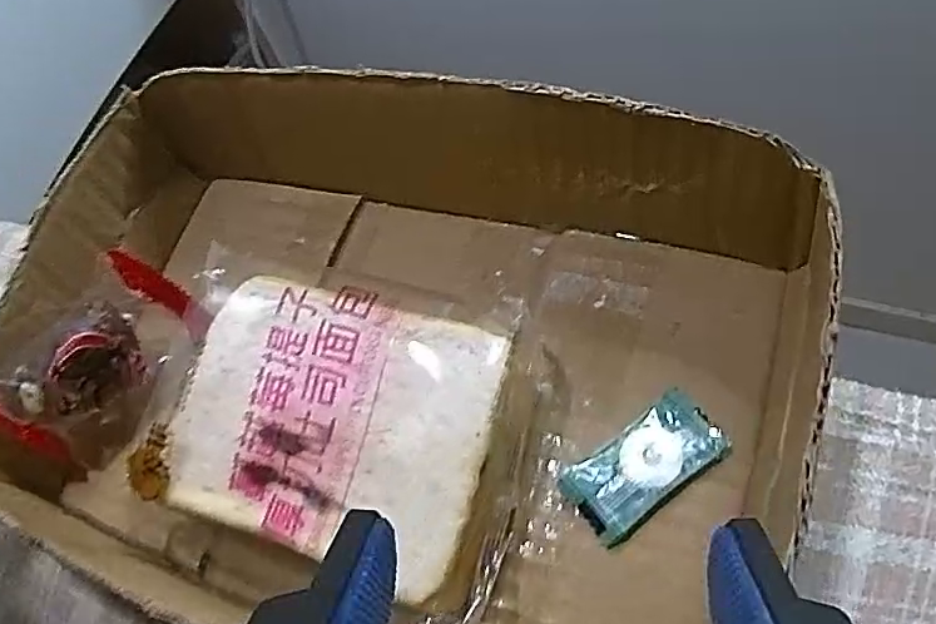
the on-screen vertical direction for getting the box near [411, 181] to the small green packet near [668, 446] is down
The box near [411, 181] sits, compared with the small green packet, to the left in the photo.
